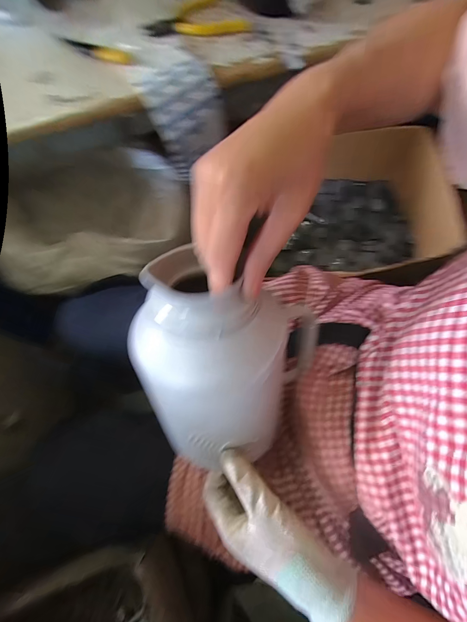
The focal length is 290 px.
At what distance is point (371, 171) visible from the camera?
0.724 m

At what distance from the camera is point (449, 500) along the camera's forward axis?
0.178 meters

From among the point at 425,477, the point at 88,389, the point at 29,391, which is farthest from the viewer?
the point at 88,389

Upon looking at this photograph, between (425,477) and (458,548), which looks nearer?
(458,548)

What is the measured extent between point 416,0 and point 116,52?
0.563 meters

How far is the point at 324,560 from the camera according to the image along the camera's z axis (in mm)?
243

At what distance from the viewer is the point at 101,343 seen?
36.1cm

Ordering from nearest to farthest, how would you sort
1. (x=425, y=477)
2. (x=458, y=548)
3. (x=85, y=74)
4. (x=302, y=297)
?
1. (x=458, y=548)
2. (x=425, y=477)
3. (x=302, y=297)
4. (x=85, y=74)

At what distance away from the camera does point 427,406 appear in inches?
8.21

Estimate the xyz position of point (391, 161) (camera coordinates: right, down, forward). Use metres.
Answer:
(0.374, -0.353, 0.686)

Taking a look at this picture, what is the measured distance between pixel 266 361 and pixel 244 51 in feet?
1.741

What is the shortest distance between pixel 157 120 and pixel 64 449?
598mm

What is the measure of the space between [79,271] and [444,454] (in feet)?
1.968

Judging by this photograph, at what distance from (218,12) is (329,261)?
0.514m

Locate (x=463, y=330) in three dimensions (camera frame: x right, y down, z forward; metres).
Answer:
(0.148, 0.013, 0.187)

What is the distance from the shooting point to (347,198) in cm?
70.2

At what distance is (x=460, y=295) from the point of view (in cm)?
20.0

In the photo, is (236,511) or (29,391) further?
(29,391)

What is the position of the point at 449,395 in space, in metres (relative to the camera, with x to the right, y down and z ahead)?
(0.141, 0.055, 0.189)

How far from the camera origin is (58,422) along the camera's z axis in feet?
1.858

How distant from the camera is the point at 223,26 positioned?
19.70 inches

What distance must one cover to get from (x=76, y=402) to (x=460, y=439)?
2.089ft
